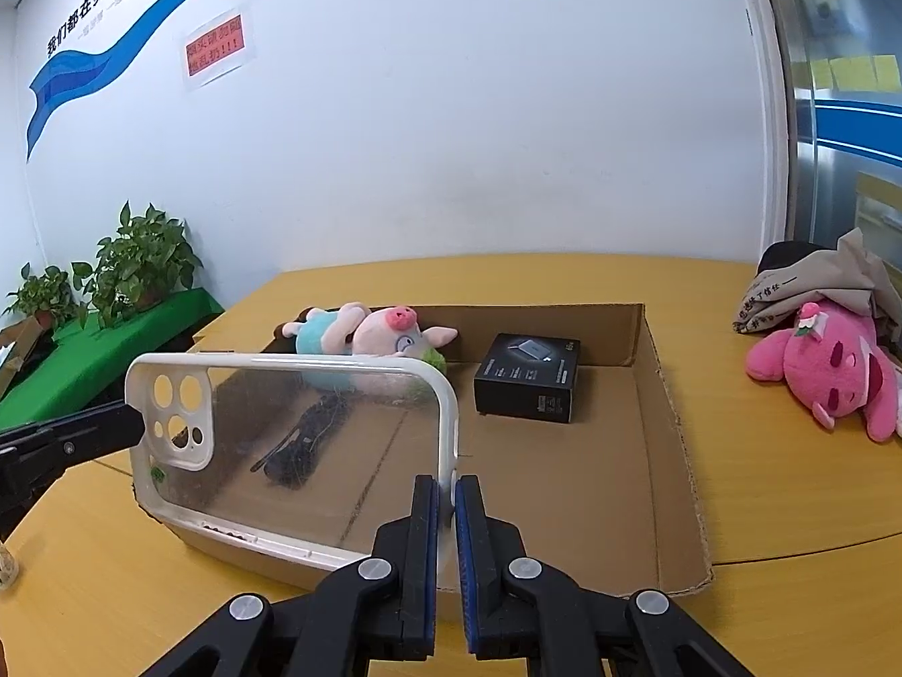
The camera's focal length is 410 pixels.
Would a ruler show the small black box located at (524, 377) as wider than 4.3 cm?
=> Yes
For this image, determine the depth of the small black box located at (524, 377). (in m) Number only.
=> 0.404
